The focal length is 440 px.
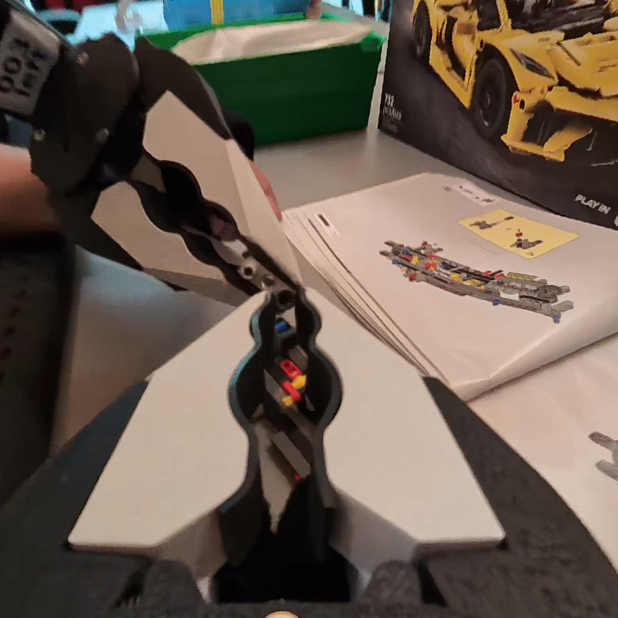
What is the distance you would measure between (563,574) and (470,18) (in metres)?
0.50

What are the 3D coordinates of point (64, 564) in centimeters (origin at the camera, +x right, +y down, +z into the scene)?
(-3.4, 3.6, 5.7)

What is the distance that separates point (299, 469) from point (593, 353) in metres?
0.20

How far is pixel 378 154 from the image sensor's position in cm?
54.7

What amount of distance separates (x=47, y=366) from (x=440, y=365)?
247mm

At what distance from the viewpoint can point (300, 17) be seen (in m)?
0.70

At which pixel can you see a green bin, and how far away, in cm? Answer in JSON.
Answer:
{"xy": [293, 84], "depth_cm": 53.1}

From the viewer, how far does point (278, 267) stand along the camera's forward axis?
162 millimetres

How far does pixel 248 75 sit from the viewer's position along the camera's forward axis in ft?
1.66

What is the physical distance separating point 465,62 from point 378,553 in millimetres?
502

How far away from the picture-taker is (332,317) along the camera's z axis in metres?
0.12

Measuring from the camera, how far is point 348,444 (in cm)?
7.8

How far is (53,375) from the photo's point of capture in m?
0.27

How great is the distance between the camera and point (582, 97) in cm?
37.6

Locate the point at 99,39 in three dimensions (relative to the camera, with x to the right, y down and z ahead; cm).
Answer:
(-9.6, -12.0, 20.3)
